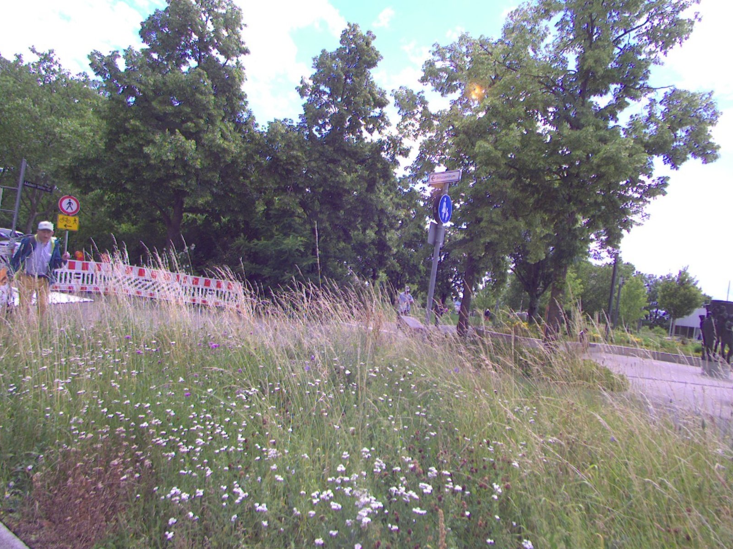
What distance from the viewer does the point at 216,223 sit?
19801 millimetres

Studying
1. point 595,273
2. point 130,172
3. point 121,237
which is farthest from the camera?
point 595,273

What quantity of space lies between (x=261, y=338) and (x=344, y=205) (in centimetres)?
1391

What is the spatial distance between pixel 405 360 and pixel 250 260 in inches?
528

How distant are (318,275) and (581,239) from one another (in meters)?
10.0

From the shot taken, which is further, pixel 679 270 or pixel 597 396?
pixel 679 270

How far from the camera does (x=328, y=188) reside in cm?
1805

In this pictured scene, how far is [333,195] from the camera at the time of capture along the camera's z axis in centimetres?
1882

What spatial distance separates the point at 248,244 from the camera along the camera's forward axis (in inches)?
655

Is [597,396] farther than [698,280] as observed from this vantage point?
No

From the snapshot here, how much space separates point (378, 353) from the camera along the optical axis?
17.2 ft

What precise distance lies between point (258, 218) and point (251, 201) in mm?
642

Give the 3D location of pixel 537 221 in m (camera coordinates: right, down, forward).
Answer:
(5.77, -1.72, 15.26)

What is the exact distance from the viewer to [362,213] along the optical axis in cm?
1851

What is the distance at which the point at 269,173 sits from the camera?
17.0 metres

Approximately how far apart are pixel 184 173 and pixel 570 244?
39.7 ft

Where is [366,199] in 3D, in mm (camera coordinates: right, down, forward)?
(-3, -2898, 18349)

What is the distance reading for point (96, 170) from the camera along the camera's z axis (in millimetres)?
15987

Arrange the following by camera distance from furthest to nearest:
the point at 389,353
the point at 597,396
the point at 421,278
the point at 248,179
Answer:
the point at 421,278
the point at 248,179
the point at 389,353
the point at 597,396

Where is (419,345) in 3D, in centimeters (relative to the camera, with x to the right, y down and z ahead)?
(68, 88, 577)

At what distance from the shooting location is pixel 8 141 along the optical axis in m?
29.1

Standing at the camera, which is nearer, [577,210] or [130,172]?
[577,210]

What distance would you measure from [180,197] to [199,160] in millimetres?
3362
